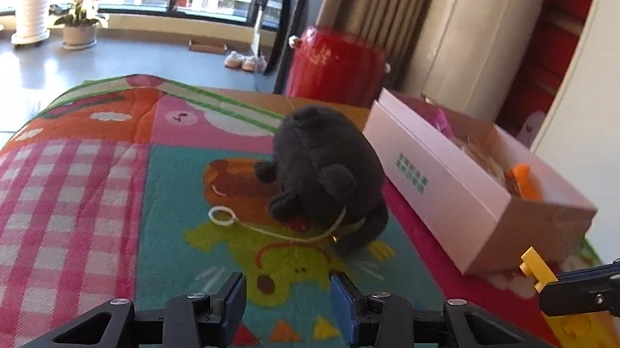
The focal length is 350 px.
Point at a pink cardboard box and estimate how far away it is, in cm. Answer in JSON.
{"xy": [485, 227], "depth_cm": 20.7}
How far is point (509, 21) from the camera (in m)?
0.748
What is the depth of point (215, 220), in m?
0.218
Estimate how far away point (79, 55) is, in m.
1.842
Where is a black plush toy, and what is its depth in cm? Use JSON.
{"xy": [327, 170], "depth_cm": 20.1}
